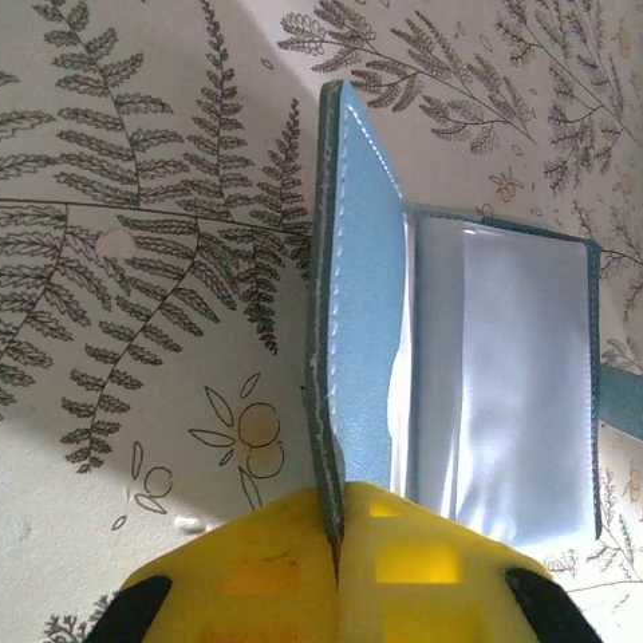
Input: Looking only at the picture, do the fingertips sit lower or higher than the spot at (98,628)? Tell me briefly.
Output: The fingertips are higher in the picture.
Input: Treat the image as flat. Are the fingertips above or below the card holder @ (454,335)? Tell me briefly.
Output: In the image, the fingertips are below the card holder @ (454,335).
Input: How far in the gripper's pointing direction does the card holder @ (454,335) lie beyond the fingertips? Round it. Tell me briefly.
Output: About 2 inches, forward only.
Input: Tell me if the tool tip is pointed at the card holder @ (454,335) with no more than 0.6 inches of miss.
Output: no
